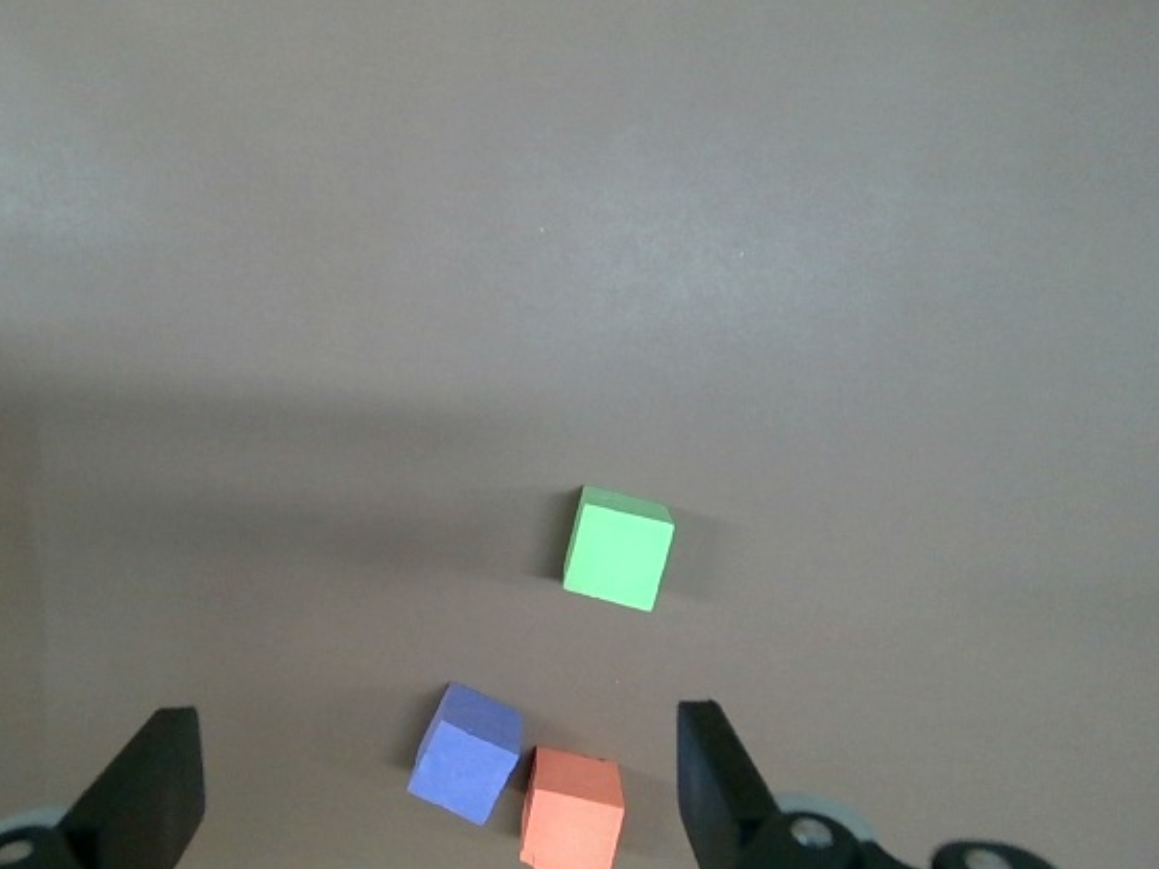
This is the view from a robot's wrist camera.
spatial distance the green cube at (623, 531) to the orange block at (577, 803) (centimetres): 19
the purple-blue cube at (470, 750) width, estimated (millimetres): 60
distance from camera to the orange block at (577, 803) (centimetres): 55
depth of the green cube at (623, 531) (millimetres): 520
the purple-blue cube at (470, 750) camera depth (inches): 21
